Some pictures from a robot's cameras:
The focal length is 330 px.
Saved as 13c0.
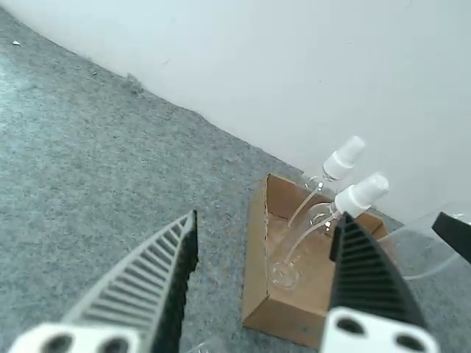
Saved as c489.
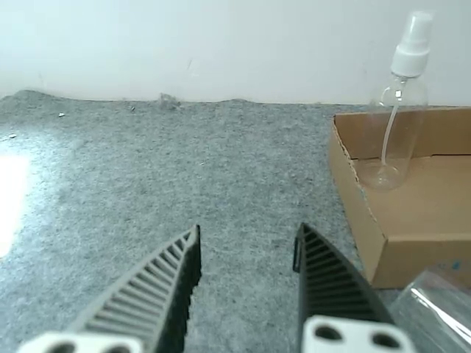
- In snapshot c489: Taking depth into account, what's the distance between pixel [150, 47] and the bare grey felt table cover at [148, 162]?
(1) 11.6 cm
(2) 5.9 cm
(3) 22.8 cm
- (3) 22.8 cm
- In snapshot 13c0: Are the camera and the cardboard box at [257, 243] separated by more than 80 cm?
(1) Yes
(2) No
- (2) No
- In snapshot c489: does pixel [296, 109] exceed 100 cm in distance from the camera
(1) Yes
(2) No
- (2) No
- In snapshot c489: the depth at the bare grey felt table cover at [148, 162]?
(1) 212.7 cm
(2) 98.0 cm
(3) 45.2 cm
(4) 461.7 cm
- (3) 45.2 cm
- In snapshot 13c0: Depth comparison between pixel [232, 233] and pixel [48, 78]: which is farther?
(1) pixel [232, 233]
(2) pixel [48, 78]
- (2) pixel [48, 78]
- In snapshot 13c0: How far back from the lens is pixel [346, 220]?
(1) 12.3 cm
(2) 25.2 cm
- (1) 12.3 cm
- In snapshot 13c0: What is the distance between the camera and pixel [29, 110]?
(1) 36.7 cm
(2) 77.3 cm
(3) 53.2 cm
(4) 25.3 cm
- (1) 36.7 cm
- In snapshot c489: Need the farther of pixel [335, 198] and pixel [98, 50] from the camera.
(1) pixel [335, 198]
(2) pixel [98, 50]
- (2) pixel [98, 50]
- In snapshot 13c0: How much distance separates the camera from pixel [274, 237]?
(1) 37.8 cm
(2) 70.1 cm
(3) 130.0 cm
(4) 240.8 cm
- (1) 37.8 cm
